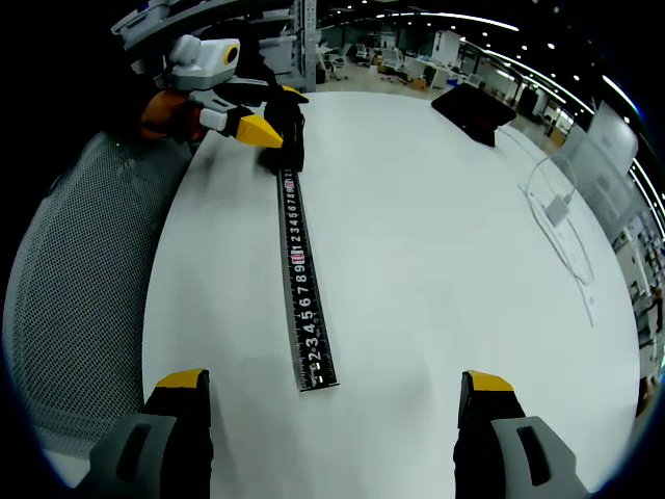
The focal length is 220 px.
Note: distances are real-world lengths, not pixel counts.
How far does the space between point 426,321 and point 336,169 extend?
0.192 metres

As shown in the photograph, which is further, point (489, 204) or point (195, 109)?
point (489, 204)

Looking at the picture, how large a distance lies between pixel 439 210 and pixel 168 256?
293 millimetres

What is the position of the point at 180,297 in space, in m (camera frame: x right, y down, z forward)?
(-0.136, 0.029, 0.160)

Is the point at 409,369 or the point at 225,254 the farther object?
the point at 225,254

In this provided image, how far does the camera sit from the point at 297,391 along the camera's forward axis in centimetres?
13.2

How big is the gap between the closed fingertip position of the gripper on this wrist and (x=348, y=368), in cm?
2.0

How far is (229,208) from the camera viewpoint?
21.1 centimetres

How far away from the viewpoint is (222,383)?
0.130 m

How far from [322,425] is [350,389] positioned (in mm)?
33

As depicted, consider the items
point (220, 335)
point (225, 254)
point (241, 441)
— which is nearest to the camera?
point (241, 441)

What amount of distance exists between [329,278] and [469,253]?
144mm

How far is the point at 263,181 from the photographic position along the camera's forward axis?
23.2cm

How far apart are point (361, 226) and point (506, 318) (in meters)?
0.172

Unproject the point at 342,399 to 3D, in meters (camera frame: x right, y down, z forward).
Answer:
(0.006, 0.092, 0.131)

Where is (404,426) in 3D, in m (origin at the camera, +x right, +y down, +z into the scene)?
(0.051, 0.116, 0.120)

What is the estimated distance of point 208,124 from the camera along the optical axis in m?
0.164

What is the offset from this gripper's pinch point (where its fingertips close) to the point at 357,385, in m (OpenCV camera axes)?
(0.013, 0.022, 0.010)

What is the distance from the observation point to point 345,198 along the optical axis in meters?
0.220

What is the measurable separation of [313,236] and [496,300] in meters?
0.187

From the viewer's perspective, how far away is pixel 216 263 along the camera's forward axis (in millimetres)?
178

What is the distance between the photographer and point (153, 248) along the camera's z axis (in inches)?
8.35

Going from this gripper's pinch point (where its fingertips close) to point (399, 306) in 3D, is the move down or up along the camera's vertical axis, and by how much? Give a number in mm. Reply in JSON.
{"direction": "up", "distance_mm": 29}

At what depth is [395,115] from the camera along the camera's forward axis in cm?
34.5

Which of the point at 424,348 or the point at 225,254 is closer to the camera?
the point at 424,348

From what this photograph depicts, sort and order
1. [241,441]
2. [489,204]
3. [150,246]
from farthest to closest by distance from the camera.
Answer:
[489,204] → [150,246] → [241,441]

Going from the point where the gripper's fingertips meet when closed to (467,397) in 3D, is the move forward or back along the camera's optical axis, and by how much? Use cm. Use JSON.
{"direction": "back", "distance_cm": 4.9}
